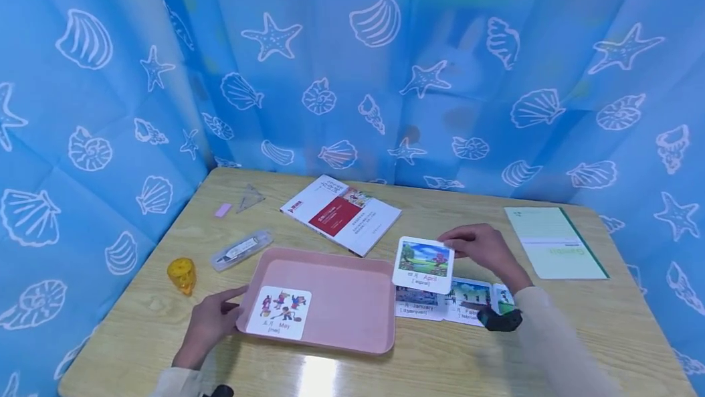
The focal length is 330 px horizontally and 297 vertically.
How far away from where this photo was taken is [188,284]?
64.2cm

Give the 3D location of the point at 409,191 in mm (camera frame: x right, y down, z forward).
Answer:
(147, -21, 858)

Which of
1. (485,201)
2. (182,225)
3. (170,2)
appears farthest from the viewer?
(485,201)

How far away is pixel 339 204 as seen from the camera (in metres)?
0.799

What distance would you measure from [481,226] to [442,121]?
27.7 cm

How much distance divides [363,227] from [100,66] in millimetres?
589

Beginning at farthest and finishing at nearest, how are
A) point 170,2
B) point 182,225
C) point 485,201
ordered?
1. point 485,201
2. point 182,225
3. point 170,2

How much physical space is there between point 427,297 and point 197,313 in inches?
16.00

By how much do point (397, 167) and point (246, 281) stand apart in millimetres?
458

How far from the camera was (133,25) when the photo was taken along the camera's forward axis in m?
0.575

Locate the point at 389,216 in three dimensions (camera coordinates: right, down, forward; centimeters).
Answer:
(8.6, 4.6, 77.6)

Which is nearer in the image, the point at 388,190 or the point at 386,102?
the point at 386,102

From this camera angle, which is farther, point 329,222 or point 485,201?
point 485,201

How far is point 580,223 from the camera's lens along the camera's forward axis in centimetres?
83.1

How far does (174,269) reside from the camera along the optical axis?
651 mm

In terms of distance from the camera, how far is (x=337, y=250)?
71.6 cm

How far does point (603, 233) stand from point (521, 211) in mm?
186

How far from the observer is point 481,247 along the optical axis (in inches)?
21.23

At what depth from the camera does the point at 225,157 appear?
2.874 ft

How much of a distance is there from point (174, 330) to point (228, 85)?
0.526 m

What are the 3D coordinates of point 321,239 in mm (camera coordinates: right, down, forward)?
(-69, 100, 733)

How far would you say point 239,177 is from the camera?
2.899 feet

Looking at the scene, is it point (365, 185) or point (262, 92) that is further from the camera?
point (365, 185)
